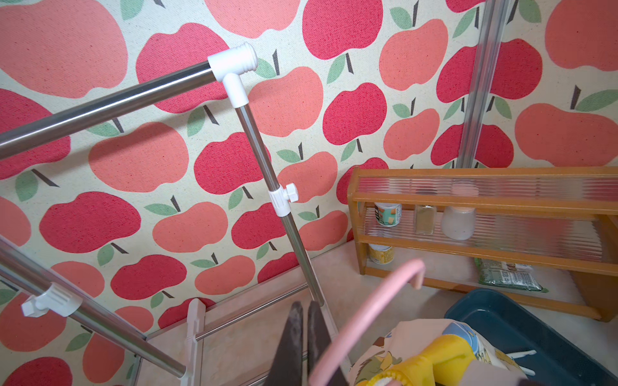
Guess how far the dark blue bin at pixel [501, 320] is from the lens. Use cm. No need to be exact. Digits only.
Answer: 48
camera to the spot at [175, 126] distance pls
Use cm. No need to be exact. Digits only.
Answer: 46
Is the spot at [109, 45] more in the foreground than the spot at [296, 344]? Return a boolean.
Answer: false
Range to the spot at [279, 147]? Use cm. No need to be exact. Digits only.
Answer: 55
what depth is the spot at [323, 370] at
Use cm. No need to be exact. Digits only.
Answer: 6
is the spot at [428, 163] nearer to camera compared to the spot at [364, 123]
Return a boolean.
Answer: false
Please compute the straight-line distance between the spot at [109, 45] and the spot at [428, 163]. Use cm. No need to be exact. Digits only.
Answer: 85
